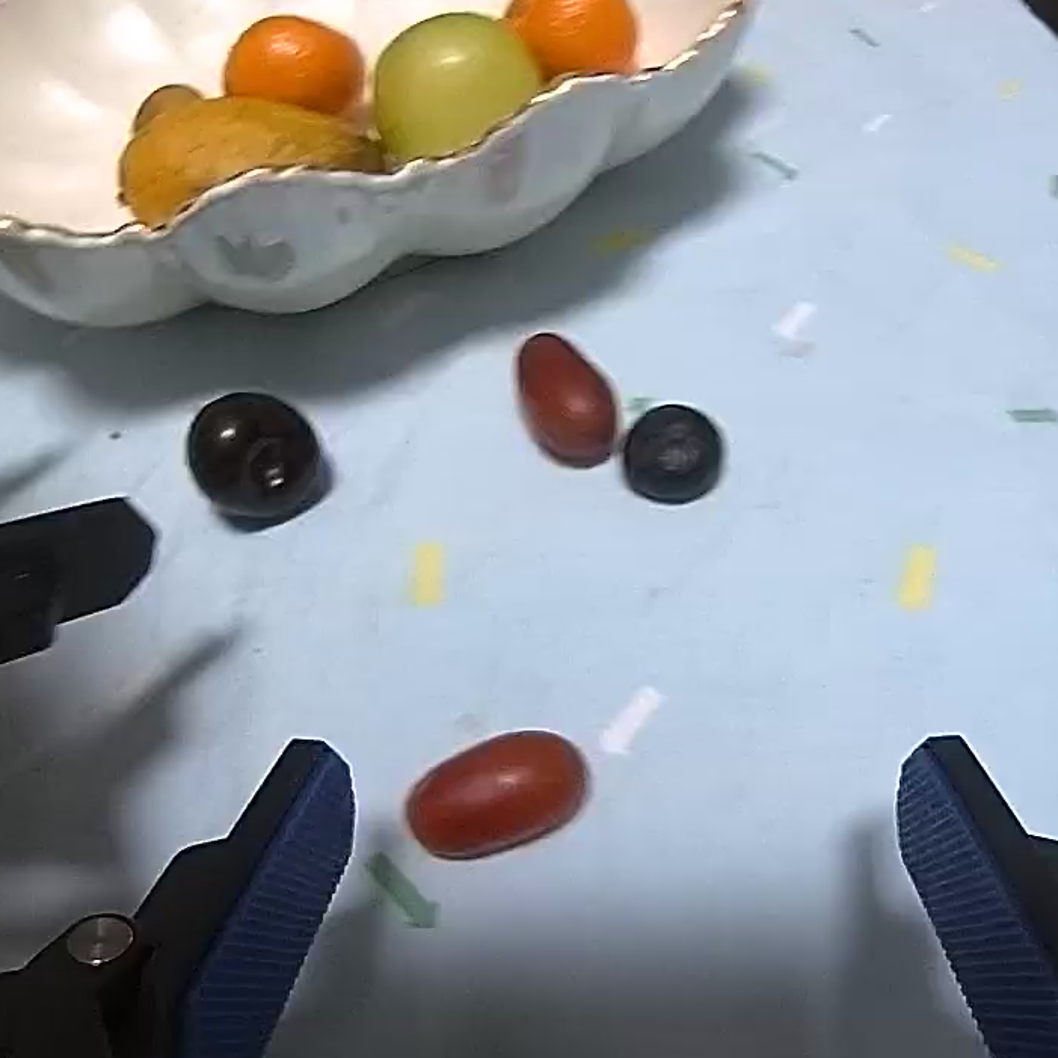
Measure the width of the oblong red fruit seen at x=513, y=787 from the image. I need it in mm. 17 millimetres
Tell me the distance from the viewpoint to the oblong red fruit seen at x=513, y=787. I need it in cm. 14.1 centimetres
